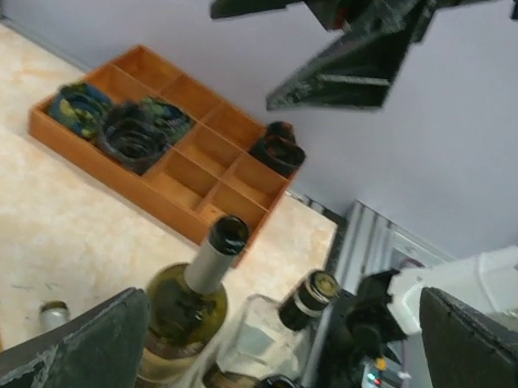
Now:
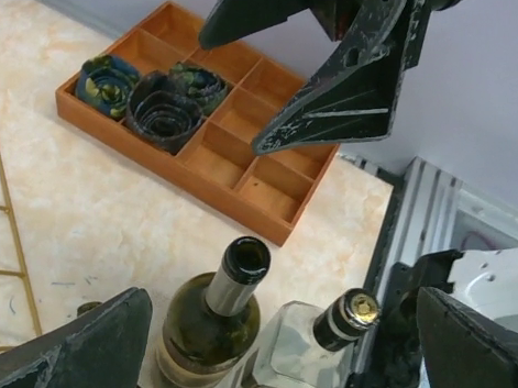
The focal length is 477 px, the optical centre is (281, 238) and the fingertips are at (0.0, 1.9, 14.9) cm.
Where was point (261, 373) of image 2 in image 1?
[225, 358]
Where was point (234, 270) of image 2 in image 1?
[220, 241]
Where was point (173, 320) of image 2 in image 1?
[151, 306]
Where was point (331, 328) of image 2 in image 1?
[297, 306]
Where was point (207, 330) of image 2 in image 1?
[180, 312]
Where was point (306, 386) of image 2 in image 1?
[267, 369]
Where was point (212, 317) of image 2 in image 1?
[189, 295]
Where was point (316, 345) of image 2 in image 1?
[280, 326]
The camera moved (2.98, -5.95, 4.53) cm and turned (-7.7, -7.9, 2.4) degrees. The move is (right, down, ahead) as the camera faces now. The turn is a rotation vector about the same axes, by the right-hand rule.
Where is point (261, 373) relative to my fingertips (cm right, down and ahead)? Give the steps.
In image 1: (225, 358)
Lens distortion: small
With the camera's turn undone = (225, 358) rotated by (7.7, 7.9, -2.4) degrees = (295, 292)
Shift in y = 292 − 373 = -81 px
Pixels from centre = 292 − 238 = 54 px
Depth = (focal length × move down − pixels from centre × move ahead) ÷ shift = (477 × (-5.95) − 54 × 4.53) ÷ (-81) = (-2838.15 − 244.62) ÷ (-81) = -3082.77 ÷ (-81) = 38.1 cm
Right of the camera = (x − centre x) × depth ÷ focal length = (261 − 281) × 38.1 ÷ 477 = -1.6 cm
Down from the camera = (y − centre y) × depth ÷ focal length = (373 − 238) × 38.1 ÷ 477 = 10.8 cm
Offset = (right, down, depth) − fingertips = (-1.6, 10.8, 38.1) − (0.0, 1.9, 14.9) = (-1.6, 8.9, 23.2) cm
Between the fingers? no
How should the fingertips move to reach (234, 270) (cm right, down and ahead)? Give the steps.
In image 1: (220, 241)
Lens distortion: small
With the camera's turn undone = (220, 241) rotated by (7.7, 7.9, -2.4) degrees = (285, 178)
Shift in y = 178 − 270 = -92 px
Pixels from centre = 178 − 238 = -60 px
Depth = (focal length × move down − pixels from centre × move ahead) ÷ shift = (477 × (-5.95) − (-60) × 4.53) ÷ (-92) = (-2838.15 − (-271.8)) ÷ (-92) = -2566.35 ÷ (-92) = 27.9 cm
Right of the camera = (x − centre x) × depth ÷ focal length = (234 − 281) × 27.9 ÷ 477 = -2.7 cm
Down from the camera = (y − centre y) × depth ÷ focal length = (270 − 238) × 27.9 ÷ 477 = 1.9 cm
Offset = (right, down, depth) − fingertips = (-2.7, 1.9, 27.9) − (0.0, 1.9, 14.9) = (-2.7, 0.0, 13.0) cm
Between the fingers? no
